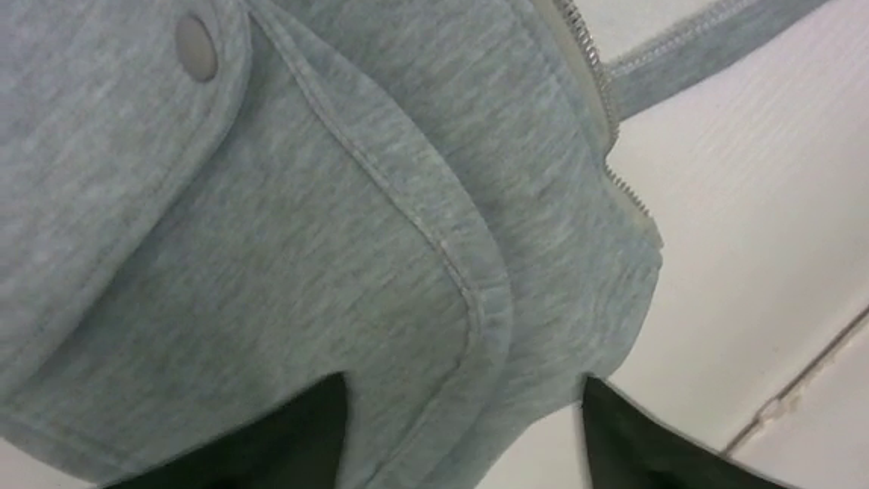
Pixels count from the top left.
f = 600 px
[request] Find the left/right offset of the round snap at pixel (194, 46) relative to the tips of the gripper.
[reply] left by 72mm
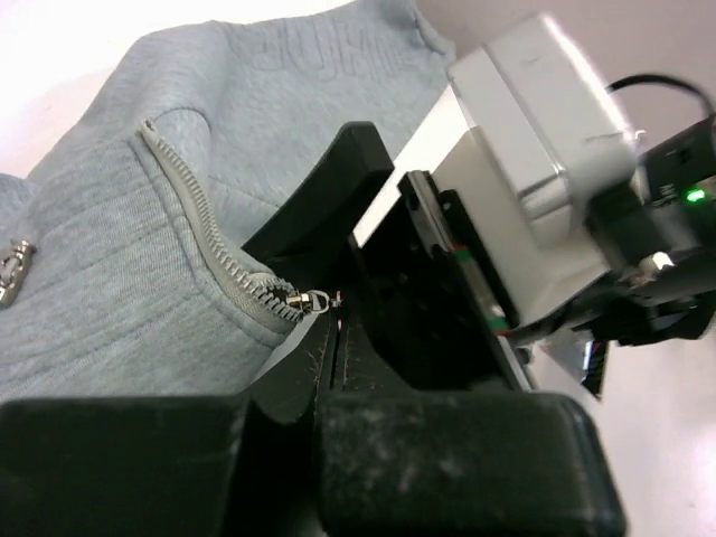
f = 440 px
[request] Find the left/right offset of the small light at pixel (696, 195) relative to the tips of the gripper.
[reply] right by 117mm
